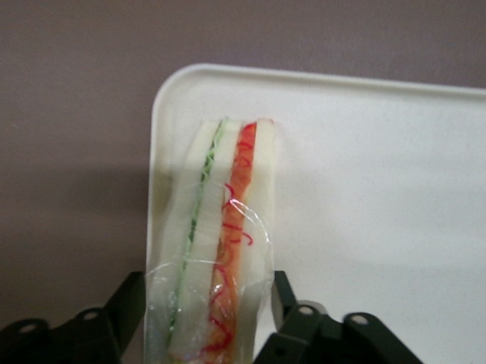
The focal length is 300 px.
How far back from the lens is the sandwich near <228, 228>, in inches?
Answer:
It's roughly 6.2 in from the lens.
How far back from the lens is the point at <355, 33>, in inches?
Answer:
It's roughly 7.4 in from the lens.
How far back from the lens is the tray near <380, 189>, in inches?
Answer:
It's roughly 7.9 in from the lens.
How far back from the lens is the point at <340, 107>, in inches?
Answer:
It's roughly 7.7 in from the lens.
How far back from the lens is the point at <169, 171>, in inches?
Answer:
It's roughly 8.0 in from the lens.
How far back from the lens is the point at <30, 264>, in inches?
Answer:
It's roughly 8.7 in from the lens.
